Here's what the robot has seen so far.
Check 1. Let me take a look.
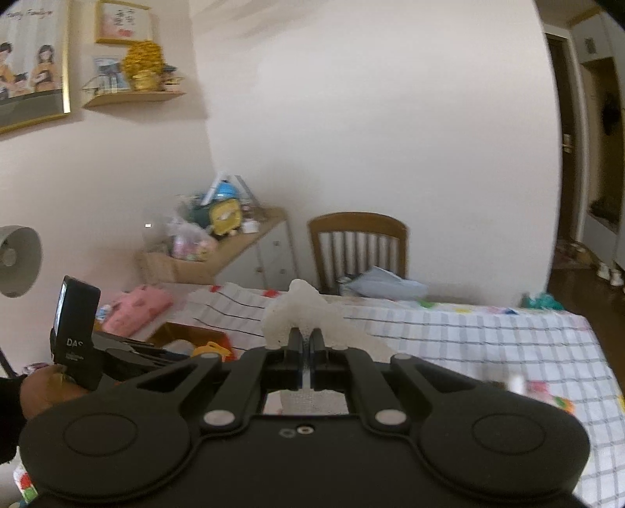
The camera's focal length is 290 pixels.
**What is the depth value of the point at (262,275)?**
1.165 meters

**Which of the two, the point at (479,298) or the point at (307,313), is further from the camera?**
The point at (479,298)

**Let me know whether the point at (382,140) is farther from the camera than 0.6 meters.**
Yes

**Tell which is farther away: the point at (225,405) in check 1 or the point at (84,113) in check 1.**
The point at (84,113) in check 1

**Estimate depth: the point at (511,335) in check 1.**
0.444 meters

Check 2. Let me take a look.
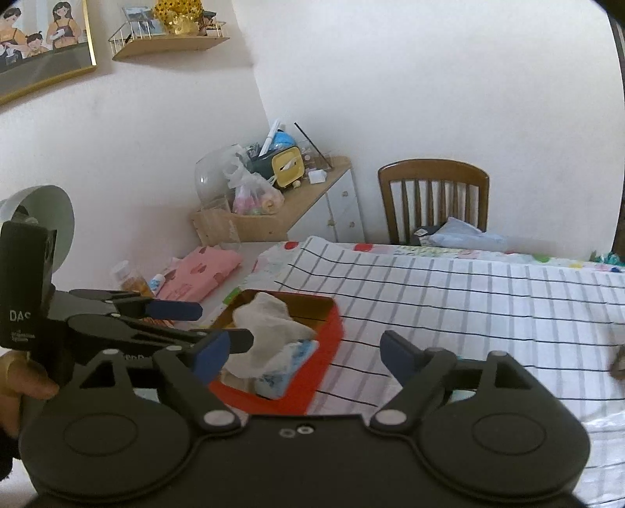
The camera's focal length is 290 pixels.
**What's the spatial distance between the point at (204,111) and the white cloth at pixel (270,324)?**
0.909 meters

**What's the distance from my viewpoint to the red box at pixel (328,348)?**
0.391 meters

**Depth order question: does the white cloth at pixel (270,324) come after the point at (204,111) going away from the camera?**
No

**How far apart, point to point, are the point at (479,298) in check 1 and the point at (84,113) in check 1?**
1.809 meters

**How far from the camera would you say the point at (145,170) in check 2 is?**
0.744 meters

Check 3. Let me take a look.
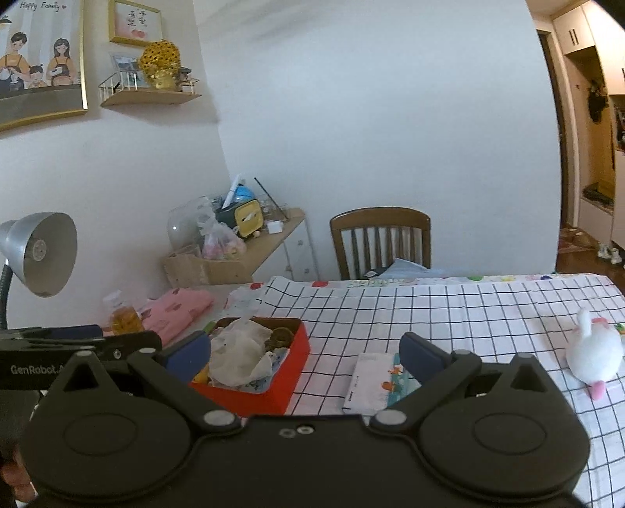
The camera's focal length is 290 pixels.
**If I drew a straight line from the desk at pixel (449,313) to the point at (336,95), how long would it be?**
1.031 meters

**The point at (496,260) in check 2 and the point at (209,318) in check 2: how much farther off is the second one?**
0.092 meters

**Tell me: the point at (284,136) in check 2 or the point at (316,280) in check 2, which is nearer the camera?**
The point at (316,280) in check 2

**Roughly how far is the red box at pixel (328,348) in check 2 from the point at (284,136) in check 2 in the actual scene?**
1.017 meters

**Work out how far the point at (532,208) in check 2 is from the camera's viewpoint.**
0.922 meters

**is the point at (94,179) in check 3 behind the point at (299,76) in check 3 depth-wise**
No

